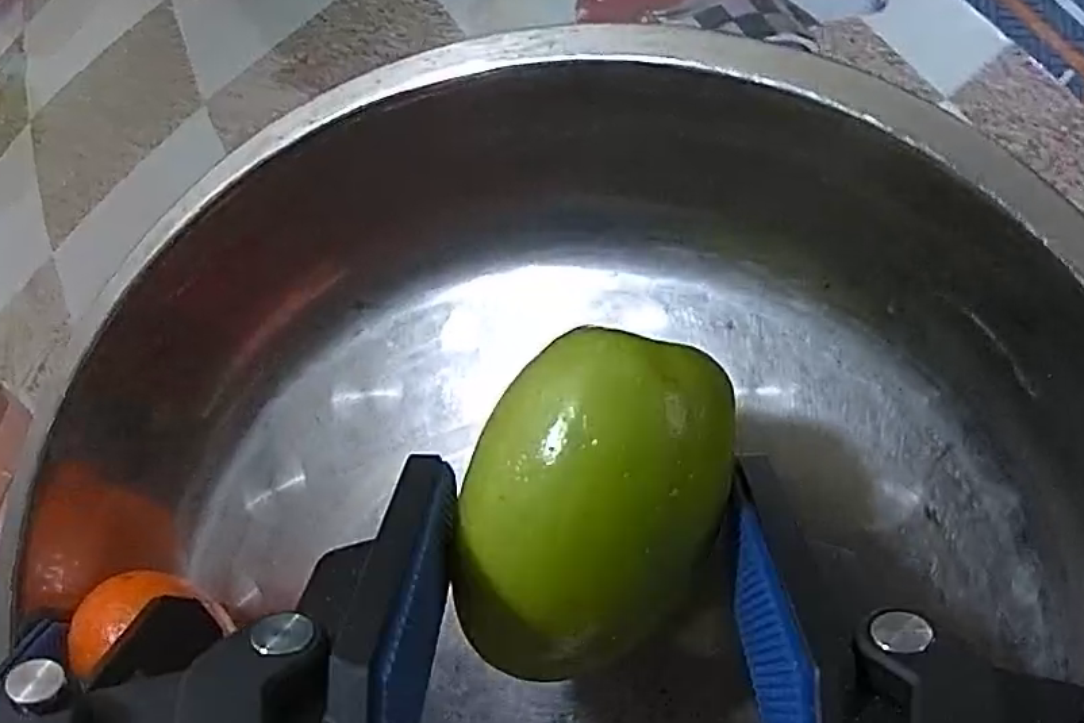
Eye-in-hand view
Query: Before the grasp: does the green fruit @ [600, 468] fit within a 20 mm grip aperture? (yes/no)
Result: no
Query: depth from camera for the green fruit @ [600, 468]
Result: 9.9 cm
